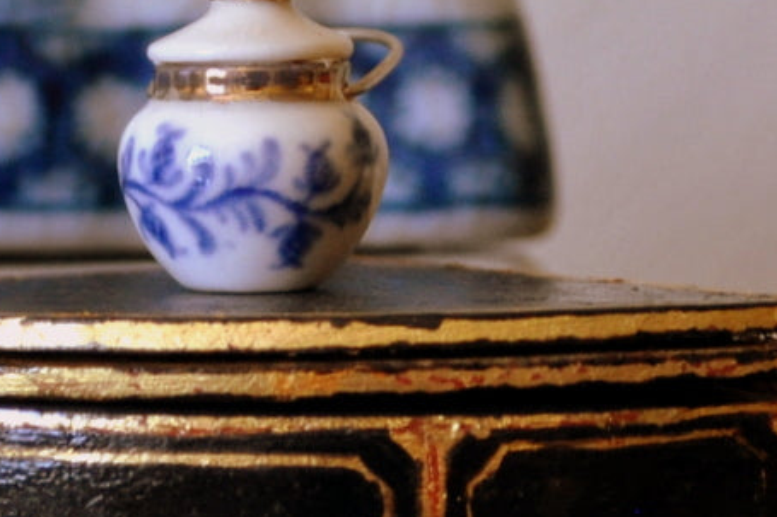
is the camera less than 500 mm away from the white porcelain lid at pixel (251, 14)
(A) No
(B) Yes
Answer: B
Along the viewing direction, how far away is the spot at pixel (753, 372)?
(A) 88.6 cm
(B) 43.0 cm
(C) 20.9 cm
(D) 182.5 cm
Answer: C
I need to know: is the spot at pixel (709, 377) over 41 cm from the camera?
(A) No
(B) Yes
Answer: A
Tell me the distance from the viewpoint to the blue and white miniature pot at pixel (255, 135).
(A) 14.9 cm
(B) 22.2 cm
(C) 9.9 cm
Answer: B
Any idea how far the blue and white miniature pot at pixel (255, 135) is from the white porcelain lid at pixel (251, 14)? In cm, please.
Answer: 0.8 cm
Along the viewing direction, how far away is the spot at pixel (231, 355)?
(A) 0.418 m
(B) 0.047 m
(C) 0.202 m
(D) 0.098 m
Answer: C
